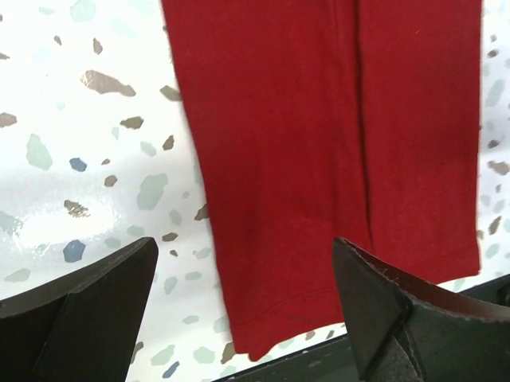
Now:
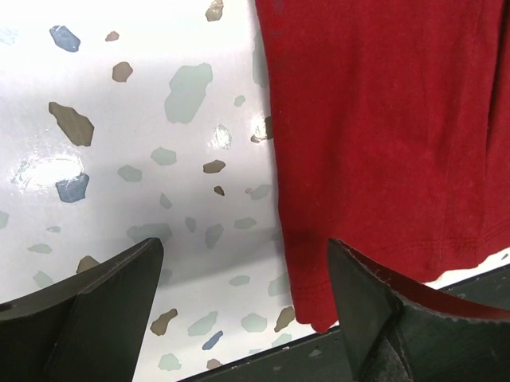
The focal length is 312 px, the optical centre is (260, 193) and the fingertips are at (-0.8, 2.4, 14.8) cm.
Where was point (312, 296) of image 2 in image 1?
[245, 331]
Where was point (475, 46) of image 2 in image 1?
[342, 155]
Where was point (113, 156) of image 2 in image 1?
[102, 232]
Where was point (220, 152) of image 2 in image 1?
[173, 227]
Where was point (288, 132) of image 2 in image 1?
[219, 212]
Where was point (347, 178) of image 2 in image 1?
[264, 243]
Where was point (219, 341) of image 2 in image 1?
[176, 370]
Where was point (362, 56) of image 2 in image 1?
[264, 164]
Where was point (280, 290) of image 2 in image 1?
[223, 327]
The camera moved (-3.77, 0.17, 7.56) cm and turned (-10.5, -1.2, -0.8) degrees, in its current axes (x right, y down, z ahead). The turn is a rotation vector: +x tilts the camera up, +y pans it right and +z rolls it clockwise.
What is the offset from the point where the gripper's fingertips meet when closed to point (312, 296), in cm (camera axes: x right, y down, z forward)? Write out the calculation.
Match in image 1: (245, 331)
Lens distortion: small
Without the rotation = (245, 331) rotated by (10.5, 1.2, 0.8) degrees = (251, 267)
Shift in x = 251 − 312 = -61 px
Pixels from centre = 251 − 260 = -9 px
Depth = (focal length × move right − pixels from centre × move ahead) / shift = (312 × (-3.77) − (-9) × 7.56) / (-61) = (-1176.24 − (-68.04)) / (-61) = -1108.2 / (-61) = 18.2 cm
Right of the camera = (x − centre x) × depth / focal length = (312 − 260) × 18.2 / 312 = 3.0 cm
Down from the camera = (y − centre y) × depth / focal length = (296 − 193) × 18.2 / 312 = 6.0 cm
Offset = (right, down, depth) − fingertips = (3.0, 6.0, 18.2) − (-0.8, 2.4, 14.8) = (3.8, 3.6, 3.4) cm
If I closed now, would that point be between the fingertips? no
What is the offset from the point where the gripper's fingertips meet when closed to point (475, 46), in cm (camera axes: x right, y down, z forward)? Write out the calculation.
Match in image 1: (342, 155)
Lens distortion: small
Without the rotation = (342, 155) rotated by (10.5, 1.2, 0.8) degrees = (353, 96)
Shift in x = 353 − 475 = -122 px
Pixels from centre = 353 − 260 = 93 px
Depth = (focal length × move right − pixels from centre × move ahead) / shift = (312 × (-3.77) − 93 × 7.56) / (-122) = (-1176.24 − 703.08) / (-122) = -1879.32 / (-122) = 15.4 cm
Right of the camera ≈ 10.8 cm
Down from the camera ≈ -7.4 cm
Offset = (right, down, depth) − fingertips = (10.8, -7.4, 15.4) − (-0.8, 2.4, 14.8) = (11.6, -9.8, 0.6) cm
If I closed now, would that point be between the fingertips? no
